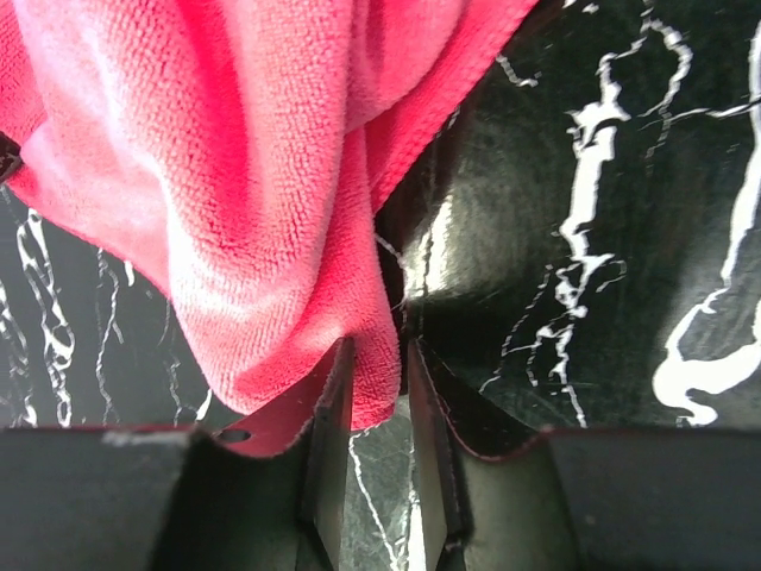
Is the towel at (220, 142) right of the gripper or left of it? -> Left
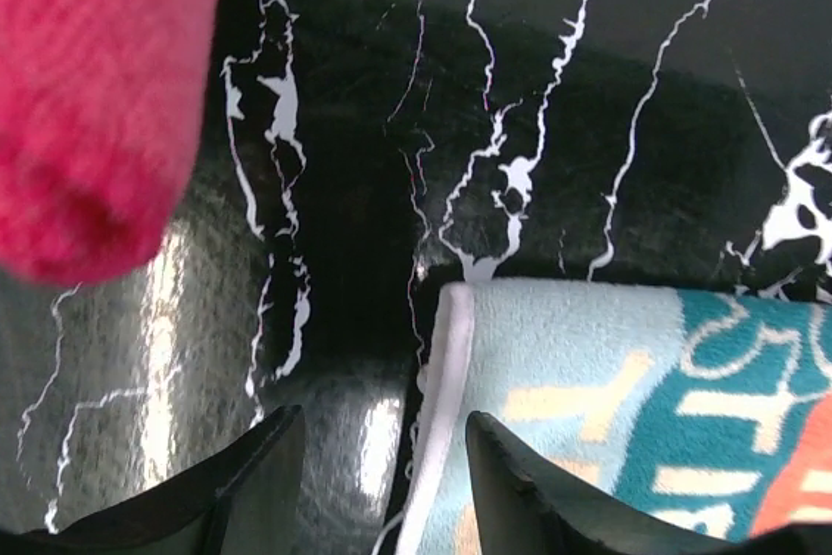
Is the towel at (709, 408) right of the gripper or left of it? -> Right
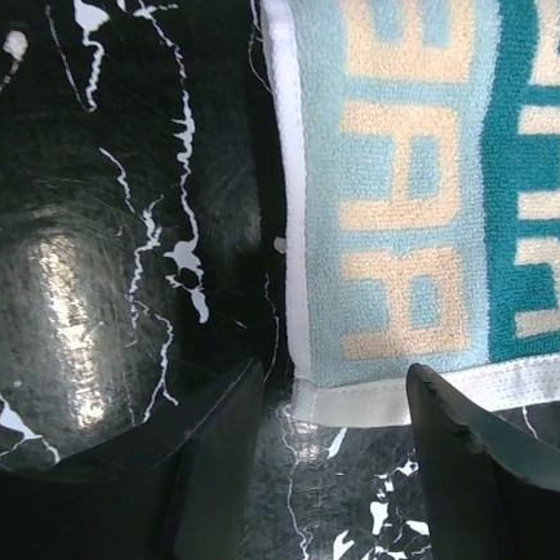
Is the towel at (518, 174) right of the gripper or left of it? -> Right
